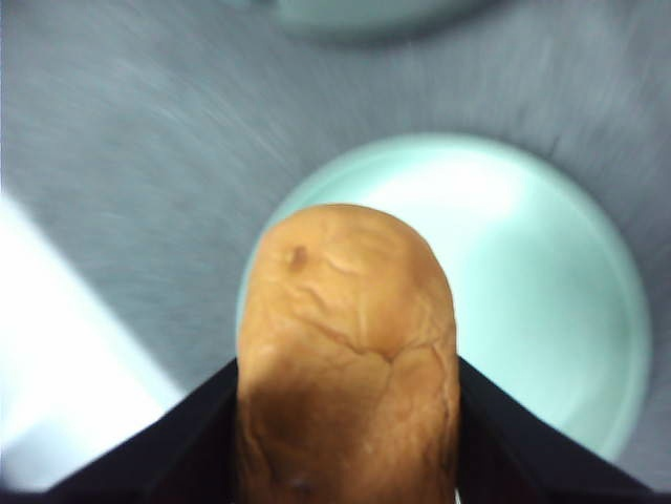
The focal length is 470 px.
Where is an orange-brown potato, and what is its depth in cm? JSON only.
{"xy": [348, 387], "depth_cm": 8.9}
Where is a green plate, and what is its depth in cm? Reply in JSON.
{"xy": [553, 324], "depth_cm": 24.0}
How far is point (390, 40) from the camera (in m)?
0.281
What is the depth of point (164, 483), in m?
0.069
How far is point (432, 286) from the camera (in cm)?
10.1
